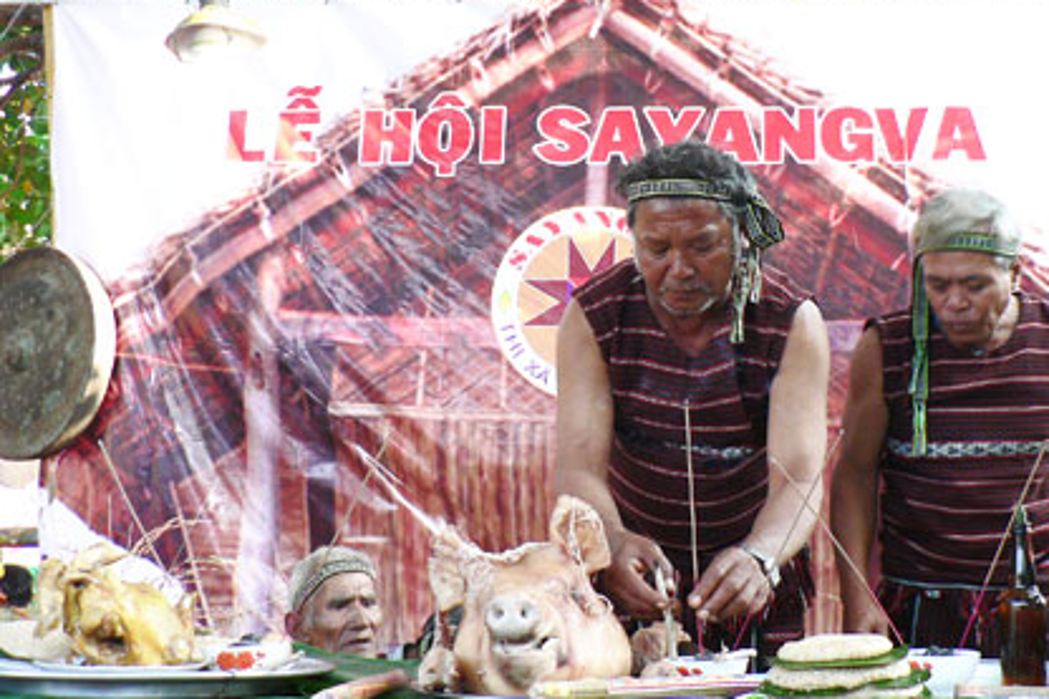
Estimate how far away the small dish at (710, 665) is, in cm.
206.1
